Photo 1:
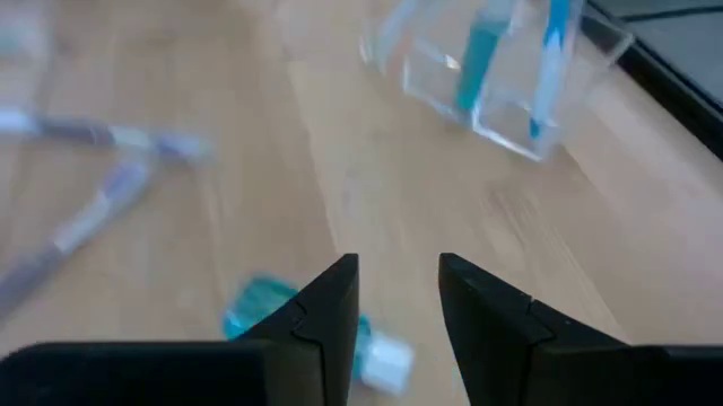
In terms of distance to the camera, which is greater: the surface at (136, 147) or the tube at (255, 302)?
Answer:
the surface at (136, 147)
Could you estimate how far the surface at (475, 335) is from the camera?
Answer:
8 cm
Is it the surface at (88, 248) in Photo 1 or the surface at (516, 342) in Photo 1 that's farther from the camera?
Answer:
the surface at (88, 248) in Photo 1
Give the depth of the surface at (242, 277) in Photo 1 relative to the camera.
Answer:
20 cm
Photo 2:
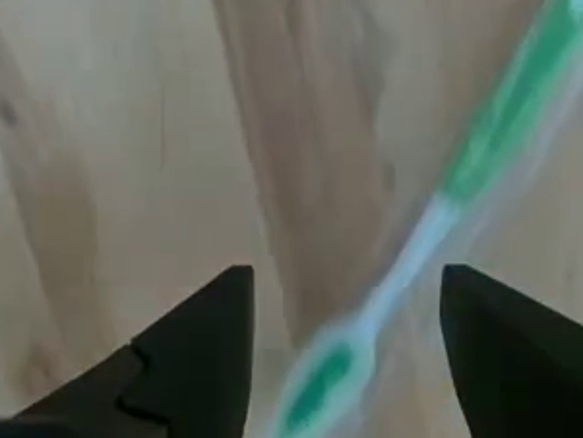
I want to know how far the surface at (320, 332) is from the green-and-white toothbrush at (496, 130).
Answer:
6 cm
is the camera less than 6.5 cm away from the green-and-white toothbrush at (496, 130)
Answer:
no
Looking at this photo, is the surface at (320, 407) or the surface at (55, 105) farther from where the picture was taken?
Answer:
the surface at (320, 407)
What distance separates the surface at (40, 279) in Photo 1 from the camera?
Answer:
20 cm
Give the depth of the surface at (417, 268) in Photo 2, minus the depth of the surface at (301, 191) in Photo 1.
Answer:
-10 cm
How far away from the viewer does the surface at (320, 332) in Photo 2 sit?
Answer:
14 cm
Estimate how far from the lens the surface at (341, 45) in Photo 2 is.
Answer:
13 cm
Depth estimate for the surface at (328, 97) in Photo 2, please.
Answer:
13 cm
